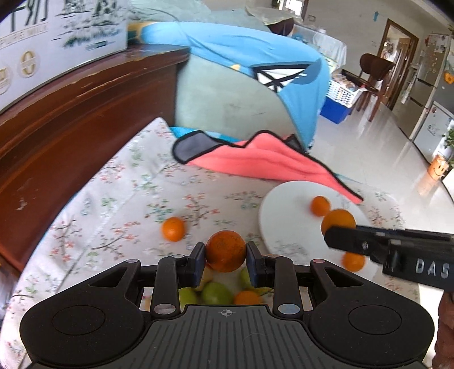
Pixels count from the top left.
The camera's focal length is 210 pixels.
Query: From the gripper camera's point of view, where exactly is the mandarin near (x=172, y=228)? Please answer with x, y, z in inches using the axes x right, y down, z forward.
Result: (-2.5, 1.5, 9.3)
